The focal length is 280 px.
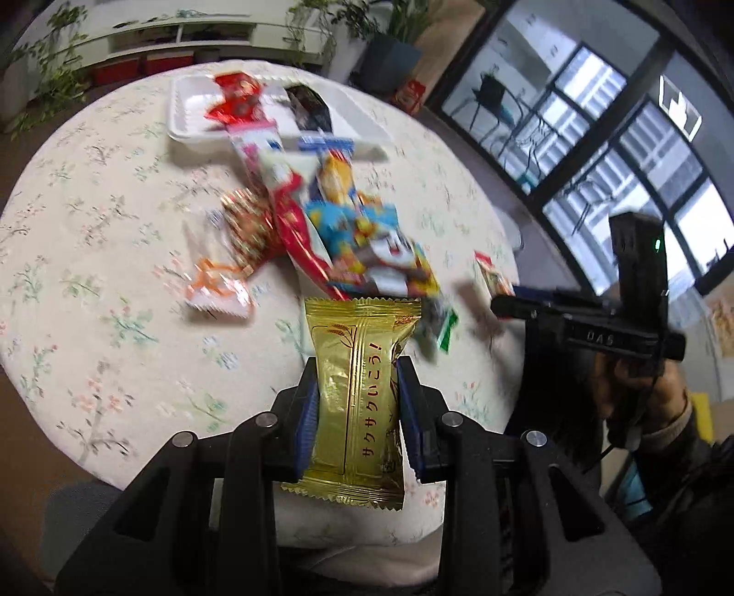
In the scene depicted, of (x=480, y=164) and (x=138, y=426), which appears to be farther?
(x=480, y=164)

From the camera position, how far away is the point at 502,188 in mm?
1977

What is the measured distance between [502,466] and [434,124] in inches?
102.51

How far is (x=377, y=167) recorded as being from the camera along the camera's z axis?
34.1 cm

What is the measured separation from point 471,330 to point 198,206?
0.878ft

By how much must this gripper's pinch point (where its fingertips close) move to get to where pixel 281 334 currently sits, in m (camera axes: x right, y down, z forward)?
(-0.050, -0.008, 0.049)

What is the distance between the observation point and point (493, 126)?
2145 mm

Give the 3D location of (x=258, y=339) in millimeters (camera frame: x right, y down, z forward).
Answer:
(-64, 29, 172)

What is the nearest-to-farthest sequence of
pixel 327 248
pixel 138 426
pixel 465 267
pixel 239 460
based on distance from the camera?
pixel 239 460 → pixel 138 426 → pixel 327 248 → pixel 465 267

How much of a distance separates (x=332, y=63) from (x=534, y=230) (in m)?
1.983

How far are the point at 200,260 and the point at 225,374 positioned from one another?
0.085 meters

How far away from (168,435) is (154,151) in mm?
271

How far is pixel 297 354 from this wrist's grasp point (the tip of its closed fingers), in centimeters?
6.1

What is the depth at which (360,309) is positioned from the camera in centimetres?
13.3

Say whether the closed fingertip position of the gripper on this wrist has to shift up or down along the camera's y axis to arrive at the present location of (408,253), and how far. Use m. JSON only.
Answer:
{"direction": "up", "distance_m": 0.062}

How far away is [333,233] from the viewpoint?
0.625 feet

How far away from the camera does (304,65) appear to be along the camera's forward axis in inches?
58.90

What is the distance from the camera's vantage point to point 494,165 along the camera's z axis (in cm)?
210.1

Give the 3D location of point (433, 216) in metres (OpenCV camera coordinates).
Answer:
(0.092, -0.094, 0.329)

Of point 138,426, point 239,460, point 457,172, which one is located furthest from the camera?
point 457,172

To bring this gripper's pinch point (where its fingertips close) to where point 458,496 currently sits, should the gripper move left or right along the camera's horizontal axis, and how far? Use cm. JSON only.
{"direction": "right", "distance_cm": 2.3}

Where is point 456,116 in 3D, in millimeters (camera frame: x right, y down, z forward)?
(977, -1771, 2300)

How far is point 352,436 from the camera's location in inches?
3.80

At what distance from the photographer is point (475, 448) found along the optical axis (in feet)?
0.207

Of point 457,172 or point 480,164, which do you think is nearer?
point 457,172

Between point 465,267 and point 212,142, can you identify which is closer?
point 212,142

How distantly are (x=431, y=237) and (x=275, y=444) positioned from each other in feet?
0.906
